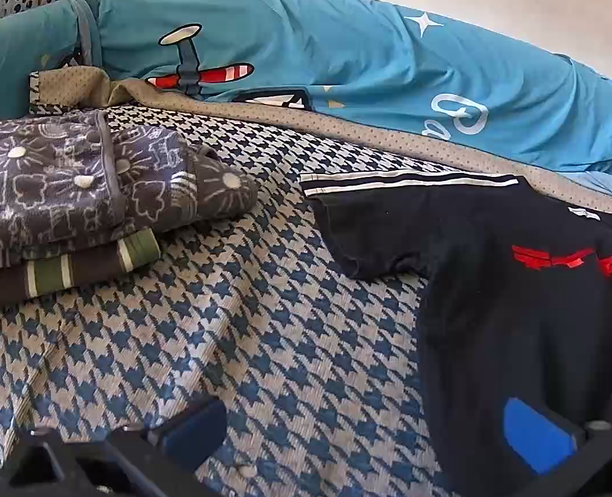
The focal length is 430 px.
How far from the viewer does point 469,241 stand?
1.151 feet

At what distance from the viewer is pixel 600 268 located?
33.8cm

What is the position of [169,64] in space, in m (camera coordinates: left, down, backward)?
(0.204, -0.270, -0.565)

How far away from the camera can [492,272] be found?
0.332 meters

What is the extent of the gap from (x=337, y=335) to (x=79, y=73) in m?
0.530

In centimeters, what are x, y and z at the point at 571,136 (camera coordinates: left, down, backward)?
(-33.8, -15.8, -46.9)

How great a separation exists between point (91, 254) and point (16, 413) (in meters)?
0.131

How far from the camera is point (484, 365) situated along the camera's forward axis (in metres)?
0.262

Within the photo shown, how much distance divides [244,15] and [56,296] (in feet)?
1.423

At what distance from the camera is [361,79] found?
1.686 feet

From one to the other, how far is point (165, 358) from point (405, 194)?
28.1 cm

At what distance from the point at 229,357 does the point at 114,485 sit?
181mm

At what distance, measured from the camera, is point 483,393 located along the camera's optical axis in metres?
0.238

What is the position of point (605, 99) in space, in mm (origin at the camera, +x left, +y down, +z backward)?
(-385, -214, -443)

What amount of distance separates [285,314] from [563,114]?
0.438 metres

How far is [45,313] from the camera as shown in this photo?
10.38 inches

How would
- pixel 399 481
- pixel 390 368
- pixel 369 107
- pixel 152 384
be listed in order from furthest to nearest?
pixel 369 107
pixel 390 368
pixel 152 384
pixel 399 481

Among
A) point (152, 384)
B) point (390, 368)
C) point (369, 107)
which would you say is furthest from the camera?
point (369, 107)

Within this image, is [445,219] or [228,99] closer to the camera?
[445,219]

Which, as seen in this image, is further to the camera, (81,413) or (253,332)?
(253,332)

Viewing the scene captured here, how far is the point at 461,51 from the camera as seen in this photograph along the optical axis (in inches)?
18.72

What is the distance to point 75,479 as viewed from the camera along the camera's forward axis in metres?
0.067

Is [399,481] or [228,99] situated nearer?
[399,481]
